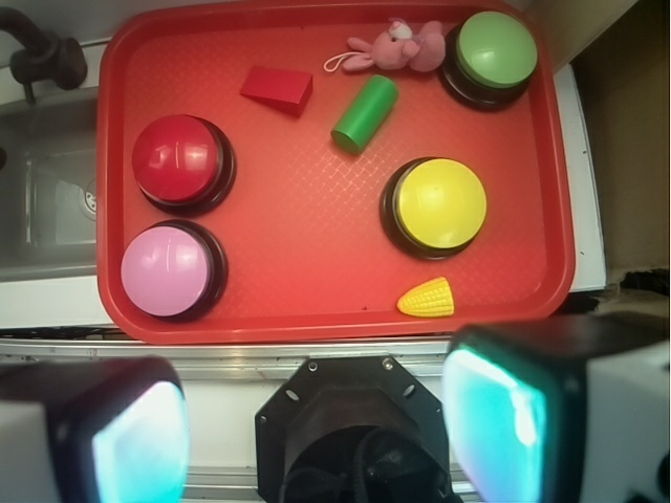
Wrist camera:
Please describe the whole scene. The camera looks down on a tray holding four round buttons, two blocks, a plush toy and a small toy corn cob. Part of a sink with a dark faucet is on the left, and dark gripper parts with glowing bluish surfaces are at the bottom.
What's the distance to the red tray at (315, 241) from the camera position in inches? roughly 12 inches
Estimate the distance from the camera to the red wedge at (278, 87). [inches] roughly 12 inches
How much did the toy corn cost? I can't tell the price of the toy corn from a photo.
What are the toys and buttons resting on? They are resting on a red tray with rounded corners.
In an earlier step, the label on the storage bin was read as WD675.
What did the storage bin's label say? It said WD675.
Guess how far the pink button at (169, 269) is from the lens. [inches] roughly 10 inches
